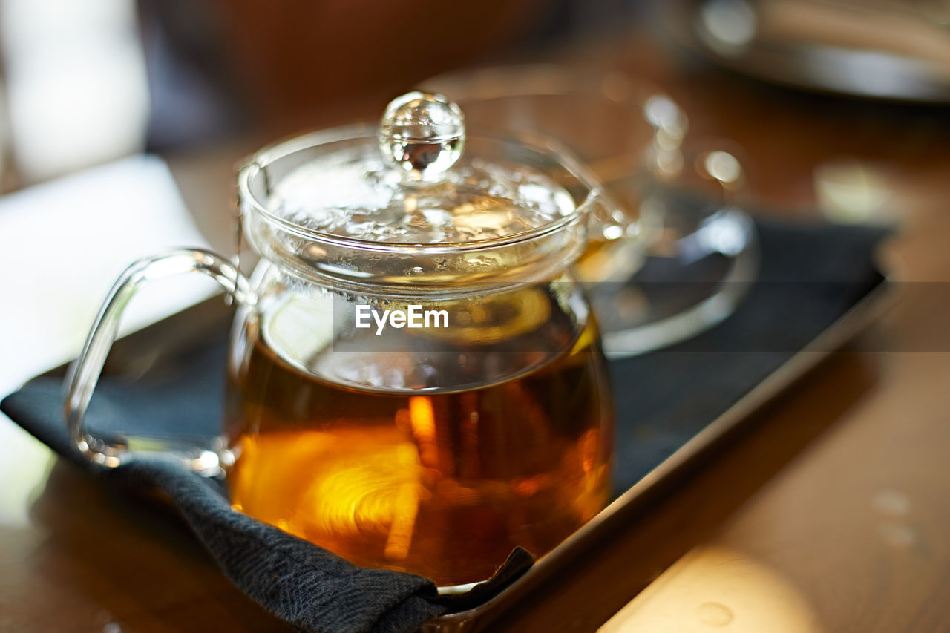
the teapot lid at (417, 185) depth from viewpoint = 40 cm
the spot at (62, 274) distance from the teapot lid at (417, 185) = 22 cm
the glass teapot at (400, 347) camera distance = 38 cm
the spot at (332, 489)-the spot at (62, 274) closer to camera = the spot at (332, 489)
